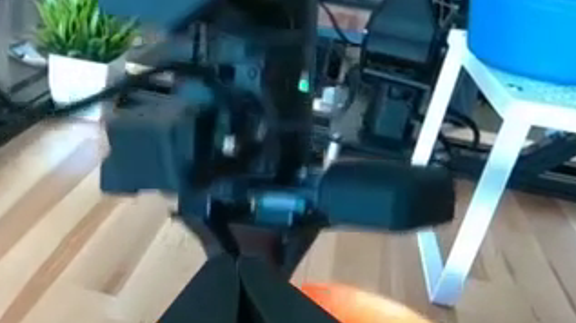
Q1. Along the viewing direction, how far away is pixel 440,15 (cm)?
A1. 60.7

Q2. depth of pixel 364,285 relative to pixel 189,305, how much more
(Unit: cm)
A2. 36.6

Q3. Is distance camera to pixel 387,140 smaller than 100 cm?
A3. Yes

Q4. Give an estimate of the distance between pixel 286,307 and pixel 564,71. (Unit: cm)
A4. 40.7

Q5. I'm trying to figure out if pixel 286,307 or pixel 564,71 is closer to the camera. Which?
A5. pixel 286,307

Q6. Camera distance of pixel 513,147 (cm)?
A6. 38.9

